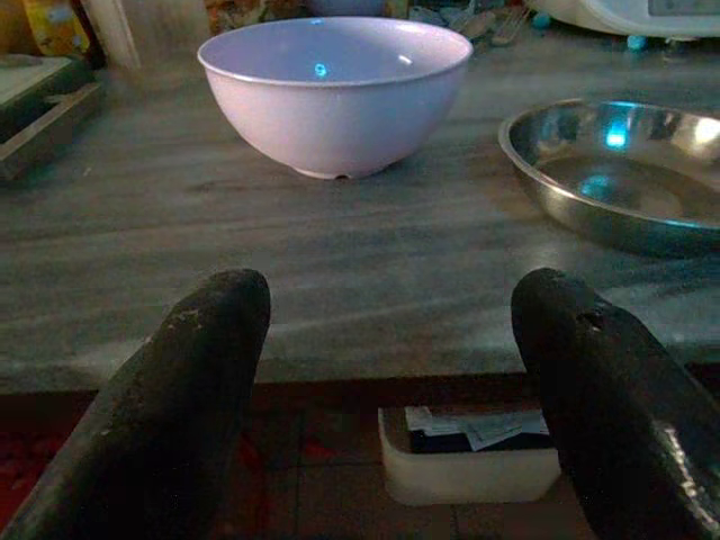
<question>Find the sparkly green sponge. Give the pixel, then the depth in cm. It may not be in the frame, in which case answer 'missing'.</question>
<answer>missing</answer>
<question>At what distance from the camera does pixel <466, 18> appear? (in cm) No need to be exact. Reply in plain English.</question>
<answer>The distance between the lens and pixel <466, 18> is 52 cm.</answer>
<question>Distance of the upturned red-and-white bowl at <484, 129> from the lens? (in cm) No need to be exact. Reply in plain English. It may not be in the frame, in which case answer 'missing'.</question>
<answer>missing</answer>
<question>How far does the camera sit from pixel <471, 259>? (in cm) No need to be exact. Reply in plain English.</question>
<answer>In this image, the depth of pixel <471, 259> is roughly 21 cm.</answer>
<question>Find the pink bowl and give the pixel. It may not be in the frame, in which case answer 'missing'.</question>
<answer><334, 90></answer>
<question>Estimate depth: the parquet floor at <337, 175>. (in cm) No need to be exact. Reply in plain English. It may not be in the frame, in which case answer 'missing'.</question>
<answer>missing</answer>
